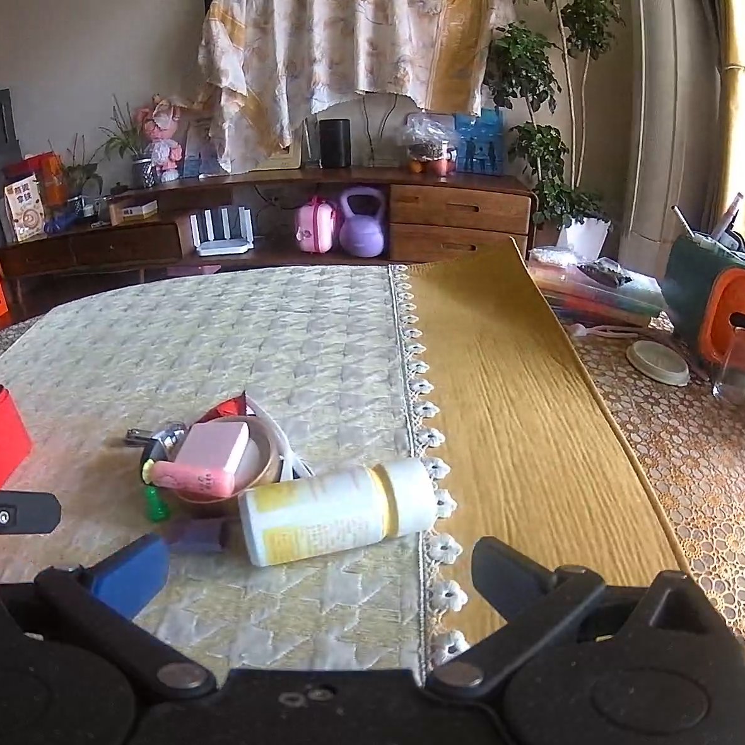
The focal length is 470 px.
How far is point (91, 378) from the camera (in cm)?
44.7
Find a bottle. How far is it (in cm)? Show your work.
Position in the image: (298, 519)
Opposite edges: (243, 530), (434, 492)
Span in pixels = √((434 − 243)² + (530 − 492)²) = 195 px
Real span ≈ 10.4 cm
Distance from the camera = focal length × real span ÷ span in pixels = 470 × 10.4 ÷ 195 = 25.1 cm
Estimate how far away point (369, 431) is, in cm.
35.9
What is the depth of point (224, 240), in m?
1.848
